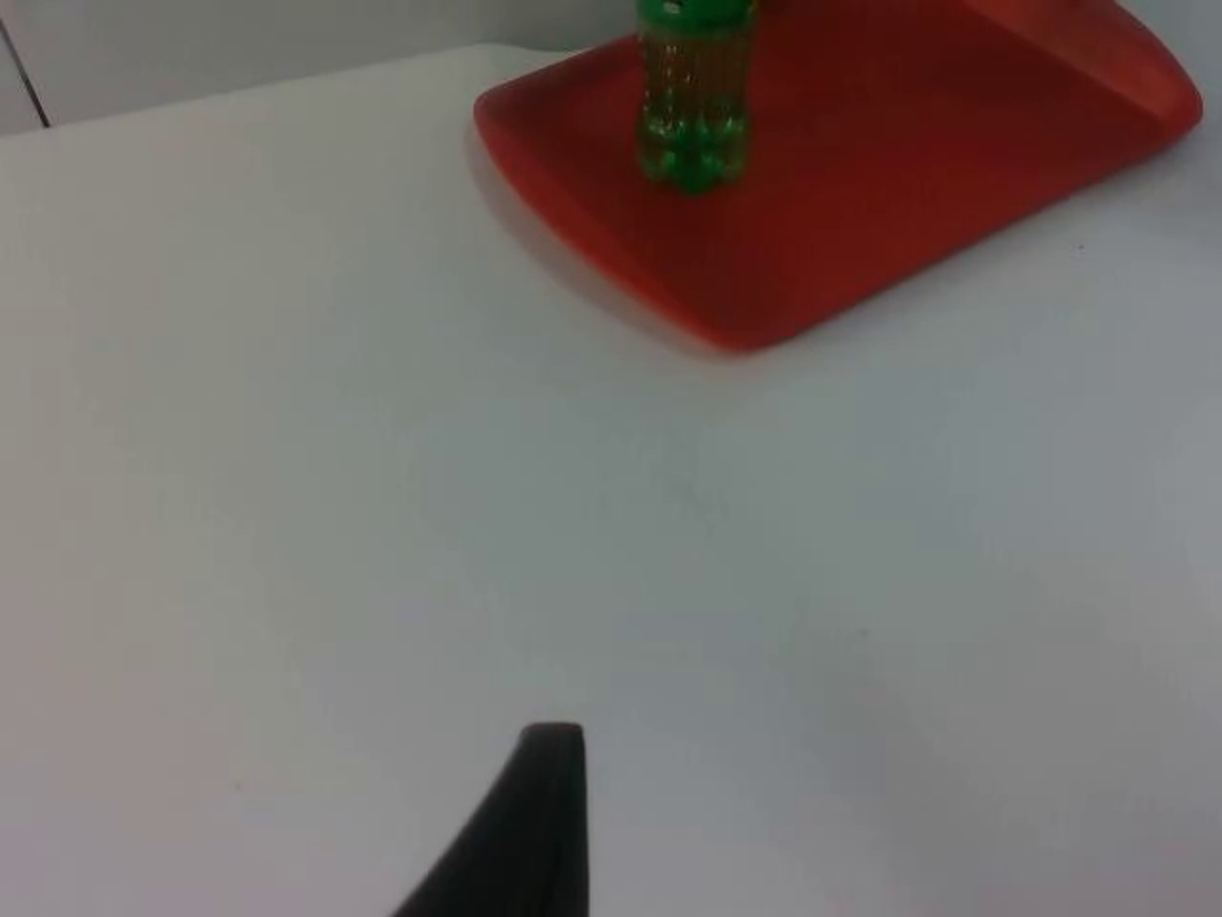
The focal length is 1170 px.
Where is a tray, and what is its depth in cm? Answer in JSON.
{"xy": [919, 123], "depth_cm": 67.7}
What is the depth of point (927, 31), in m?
0.740
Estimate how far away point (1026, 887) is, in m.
0.398
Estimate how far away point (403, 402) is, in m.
0.546
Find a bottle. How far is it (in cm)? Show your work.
Position in the image: (694, 125)
Edge pixels: (644, 95), (746, 96)
Apparent size = sqrt((746 - 644)^2 + (96 - 95)^2) = 102 px
True size ≈ 5.2 cm
Depth = focal length * true size / apparent size = 1170 * 5.2 / 102 = 59.6 cm
